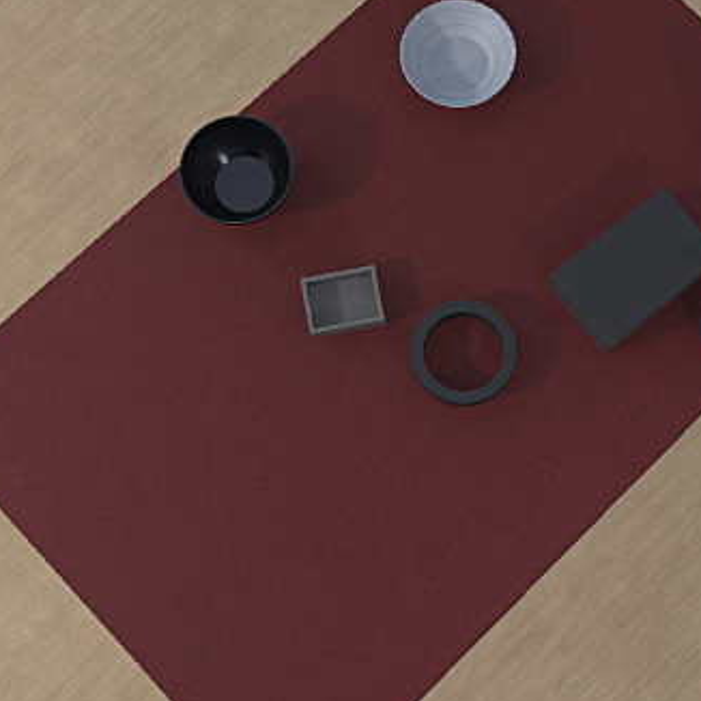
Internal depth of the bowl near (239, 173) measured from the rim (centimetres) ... 4.3
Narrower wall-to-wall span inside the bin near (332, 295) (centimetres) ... 4.6
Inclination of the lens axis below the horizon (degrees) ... 78
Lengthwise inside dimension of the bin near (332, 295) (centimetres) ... 6.3
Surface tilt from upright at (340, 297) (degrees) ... 90
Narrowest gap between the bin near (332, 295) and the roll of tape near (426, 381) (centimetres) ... 3.2
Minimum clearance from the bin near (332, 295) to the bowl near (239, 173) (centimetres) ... 6.6
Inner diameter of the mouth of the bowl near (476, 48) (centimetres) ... 11.1
